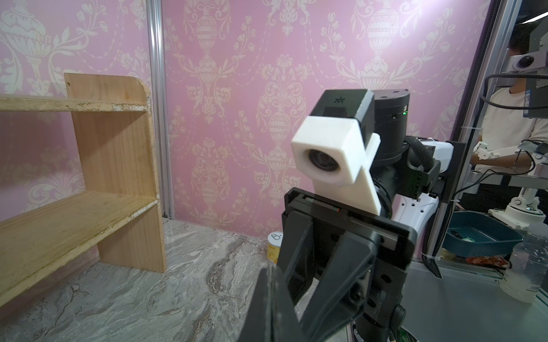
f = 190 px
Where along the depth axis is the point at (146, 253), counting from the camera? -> 0.532 meters
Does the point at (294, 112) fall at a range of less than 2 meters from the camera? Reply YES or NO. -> YES
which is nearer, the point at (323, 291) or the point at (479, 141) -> the point at (323, 291)
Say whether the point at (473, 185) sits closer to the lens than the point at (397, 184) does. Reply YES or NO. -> NO
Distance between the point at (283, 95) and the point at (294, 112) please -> 0.066 meters
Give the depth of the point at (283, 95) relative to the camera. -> 0.651 meters
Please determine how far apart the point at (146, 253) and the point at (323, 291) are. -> 0.585 meters
